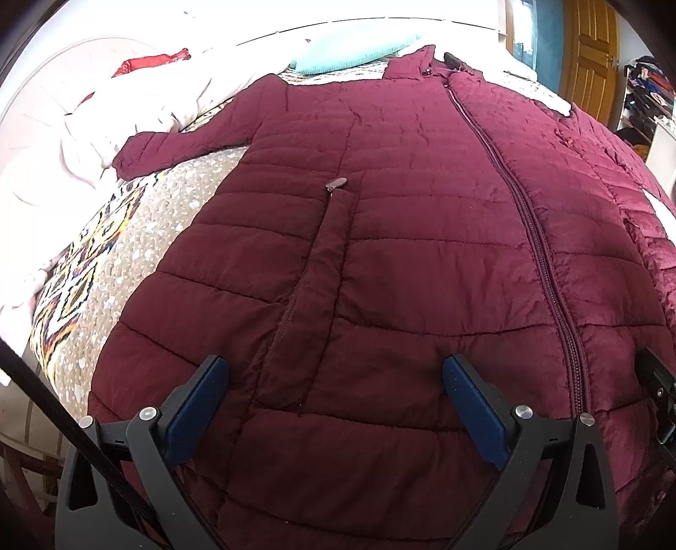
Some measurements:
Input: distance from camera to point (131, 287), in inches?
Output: 7.1 in
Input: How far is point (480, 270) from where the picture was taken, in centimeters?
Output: 12.2 cm
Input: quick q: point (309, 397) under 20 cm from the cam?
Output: yes
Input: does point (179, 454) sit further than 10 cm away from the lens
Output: no
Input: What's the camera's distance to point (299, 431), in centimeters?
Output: 8.7 cm
